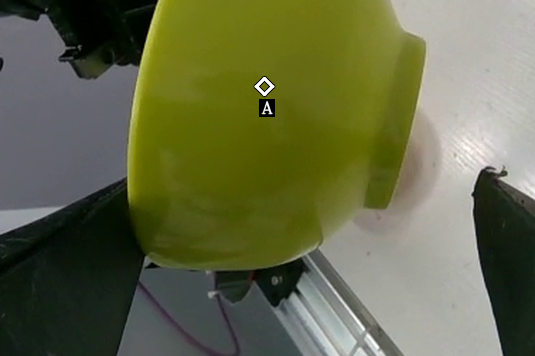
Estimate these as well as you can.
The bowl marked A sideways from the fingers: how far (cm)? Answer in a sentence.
My estimate is 0.9 centimetres to the left.
